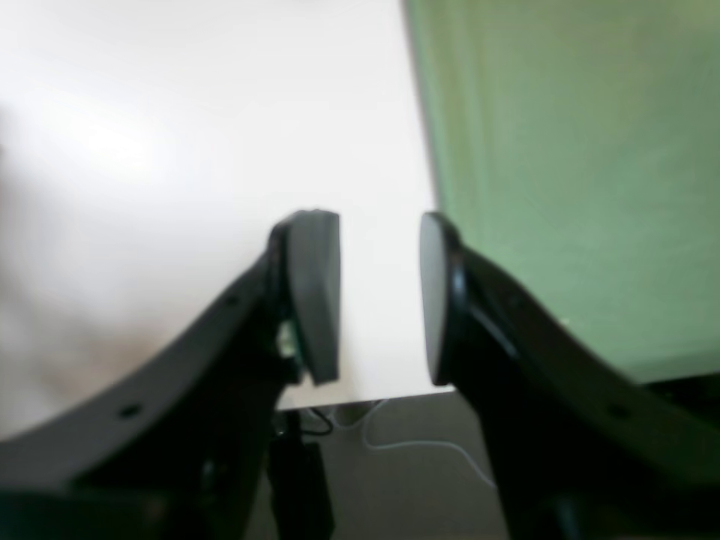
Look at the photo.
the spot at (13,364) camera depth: 10 in.
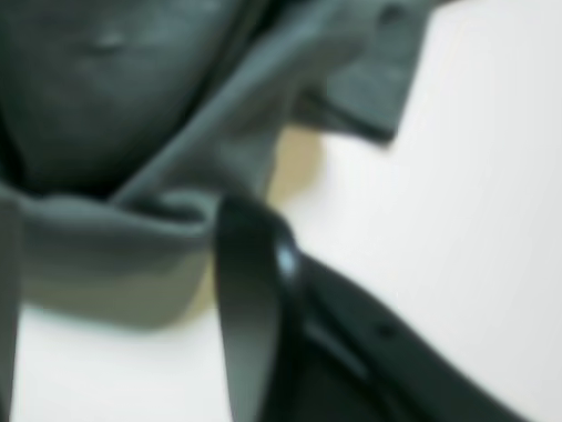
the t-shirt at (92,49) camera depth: 6 in.
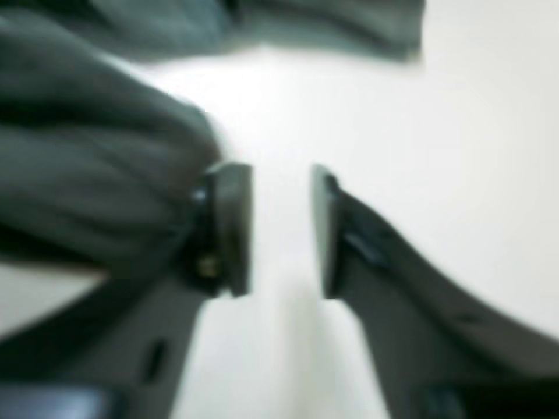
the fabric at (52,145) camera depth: 6 in.
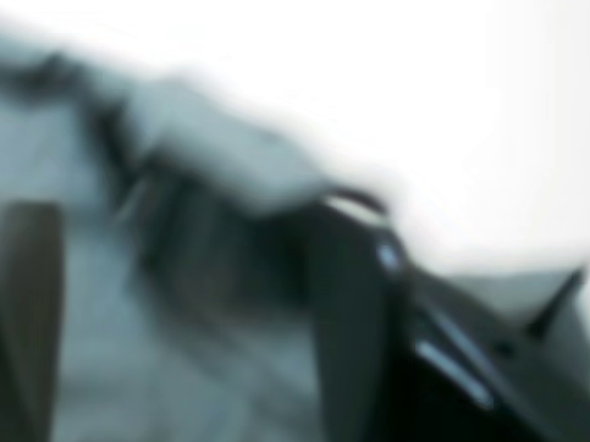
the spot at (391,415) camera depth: 4 in.
